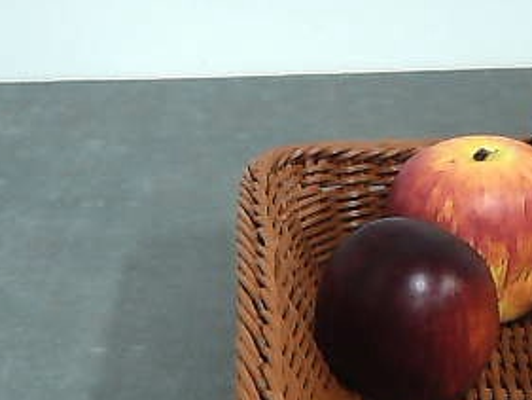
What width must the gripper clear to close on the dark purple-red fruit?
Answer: Roughly 0.063 m
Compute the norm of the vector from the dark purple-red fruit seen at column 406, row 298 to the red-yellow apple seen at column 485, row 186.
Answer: Roughly 0.067 m
